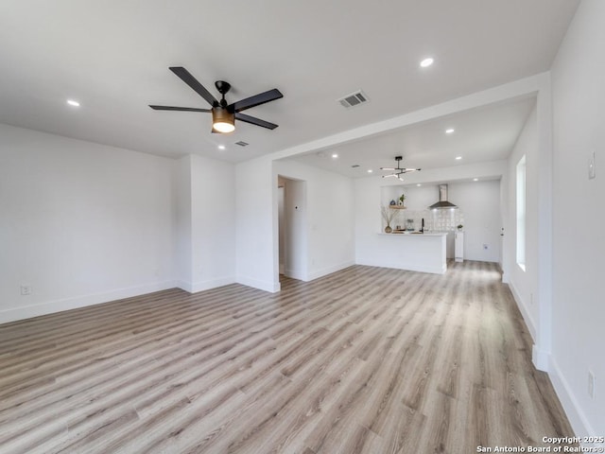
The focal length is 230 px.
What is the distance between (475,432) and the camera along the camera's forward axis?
149 centimetres

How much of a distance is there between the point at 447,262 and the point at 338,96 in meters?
7.01

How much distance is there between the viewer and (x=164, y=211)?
484 cm

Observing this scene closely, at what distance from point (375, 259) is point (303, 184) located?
3276 mm

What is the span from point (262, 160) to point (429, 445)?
4.58 meters

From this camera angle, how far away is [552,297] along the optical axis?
2.02 meters

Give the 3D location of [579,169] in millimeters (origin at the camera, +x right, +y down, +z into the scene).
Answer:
(1808, -374, 1520)

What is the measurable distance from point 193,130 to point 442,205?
7641 millimetres

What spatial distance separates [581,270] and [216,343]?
3170 millimetres

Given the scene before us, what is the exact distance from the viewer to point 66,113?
9.55 ft

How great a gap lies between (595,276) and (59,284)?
6012 mm

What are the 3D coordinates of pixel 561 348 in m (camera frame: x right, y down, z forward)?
(2.00, 0.93, 1.79)

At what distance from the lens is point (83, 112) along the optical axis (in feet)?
9.36

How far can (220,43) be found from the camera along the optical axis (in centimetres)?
179

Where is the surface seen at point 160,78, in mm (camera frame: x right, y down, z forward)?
(-1346, -1400, 2199)

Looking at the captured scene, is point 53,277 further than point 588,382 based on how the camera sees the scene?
Yes

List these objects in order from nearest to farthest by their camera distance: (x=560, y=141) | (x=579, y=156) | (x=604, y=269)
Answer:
1. (x=604, y=269)
2. (x=579, y=156)
3. (x=560, y=141)

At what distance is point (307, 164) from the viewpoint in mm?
5398

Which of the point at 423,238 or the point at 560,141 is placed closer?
the point at 560,141

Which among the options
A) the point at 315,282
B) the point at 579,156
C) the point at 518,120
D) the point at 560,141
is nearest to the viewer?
the point at 579,156

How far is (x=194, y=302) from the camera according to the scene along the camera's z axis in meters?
4.05

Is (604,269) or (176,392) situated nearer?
(604,269)

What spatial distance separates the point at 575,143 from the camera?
1.58 meters
